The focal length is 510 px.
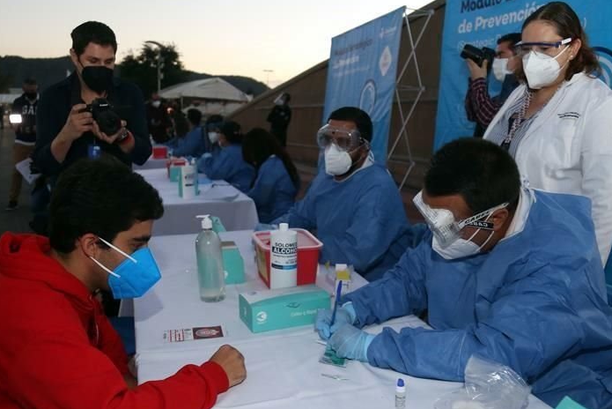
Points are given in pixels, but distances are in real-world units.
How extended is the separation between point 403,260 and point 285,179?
2.57 metres

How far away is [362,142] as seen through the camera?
2569 millimetres

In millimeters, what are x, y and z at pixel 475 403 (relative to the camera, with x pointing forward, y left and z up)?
(1084, -360, -424)

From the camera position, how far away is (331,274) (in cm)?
201

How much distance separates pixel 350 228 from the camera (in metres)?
2.45

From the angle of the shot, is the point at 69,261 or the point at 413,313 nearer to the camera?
the point at 69,261

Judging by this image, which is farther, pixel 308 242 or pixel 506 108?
pixel 506 108

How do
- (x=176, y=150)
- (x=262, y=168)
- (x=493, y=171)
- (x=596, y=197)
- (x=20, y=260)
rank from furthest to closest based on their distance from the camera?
(x=176, y=150) > (x=262, y=168) > (x=596, y=197) > (x=493, y=171) > (x=20, y=260)

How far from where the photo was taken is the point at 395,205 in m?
2.47

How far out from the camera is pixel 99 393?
957mm

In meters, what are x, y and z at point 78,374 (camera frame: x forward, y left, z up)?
(0.96, 0.45, -0.33)

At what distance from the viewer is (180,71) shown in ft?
133

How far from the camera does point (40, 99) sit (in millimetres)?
2383

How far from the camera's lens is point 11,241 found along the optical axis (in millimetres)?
1194

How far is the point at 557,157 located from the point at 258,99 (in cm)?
1477

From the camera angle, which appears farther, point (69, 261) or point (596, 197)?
point (596, 197)

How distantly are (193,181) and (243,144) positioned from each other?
92cm

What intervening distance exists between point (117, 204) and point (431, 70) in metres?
7.48

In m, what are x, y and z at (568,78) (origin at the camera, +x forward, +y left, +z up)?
(2.35, -1.16, 0.55)

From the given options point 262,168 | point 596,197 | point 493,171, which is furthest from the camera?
point 262,168

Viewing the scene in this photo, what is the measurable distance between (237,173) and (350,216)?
3.06m

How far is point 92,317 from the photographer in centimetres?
140

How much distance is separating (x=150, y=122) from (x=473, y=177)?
29.8ft
